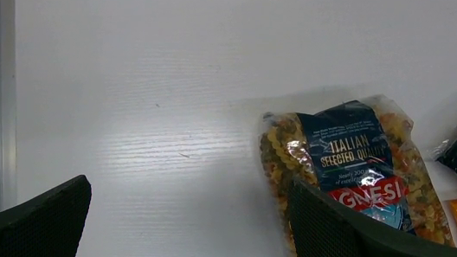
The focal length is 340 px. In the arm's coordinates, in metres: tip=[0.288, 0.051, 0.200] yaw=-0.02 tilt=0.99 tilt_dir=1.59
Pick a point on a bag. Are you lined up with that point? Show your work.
Bag: at (352, 150)
Going straight down, the gripper lands at: (204, 179)
Gap right in the image ≈ 0.119 m
Gap up in the image ≈ 0.024 m
Image right, in the arm's axes = (cos(yaw), sin(yaw)) = (cos(-0.02), sin(-0.02)) = (1.000, -0.020)
Image up, in the arm's axes = (-sin(yaw), cos(yaw)) = (0.020, 1.000)
Move = gap right × image right + gap up × image up = 0.119 × (1.000, -0.020) + 0.024 × (0.020, 1.000) = (0.119, 0.022) m
Goal = tip + move = (0.288, 0.051) + (0.119, 0.022) = (0.407, 0.073) m
Distance to move = √(0.119² + 0.022²) = 0.121 m
Lined up (within 0.02 m)? 0.121 ≥ 0.02, so no
